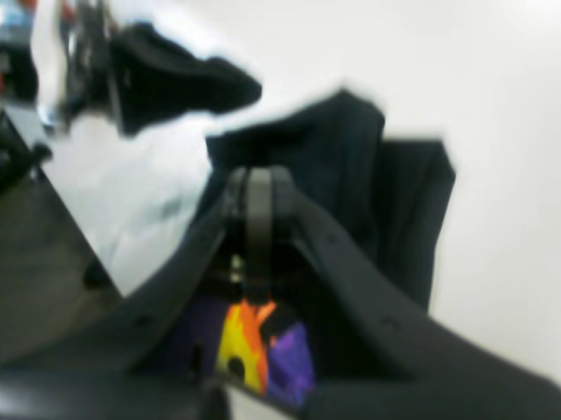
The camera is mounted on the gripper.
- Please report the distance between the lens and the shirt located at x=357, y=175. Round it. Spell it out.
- ten inches
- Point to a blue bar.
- not in frame
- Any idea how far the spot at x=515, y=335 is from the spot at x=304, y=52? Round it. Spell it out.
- twelve inches
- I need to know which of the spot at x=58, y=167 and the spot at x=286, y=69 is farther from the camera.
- the spot at x=58, y=167
